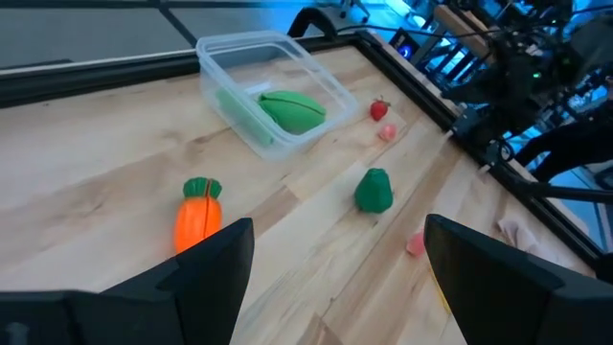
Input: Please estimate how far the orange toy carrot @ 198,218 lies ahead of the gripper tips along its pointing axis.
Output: 133mm
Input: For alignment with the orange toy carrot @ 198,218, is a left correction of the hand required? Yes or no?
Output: yes
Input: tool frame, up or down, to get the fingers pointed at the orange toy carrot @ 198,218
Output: down
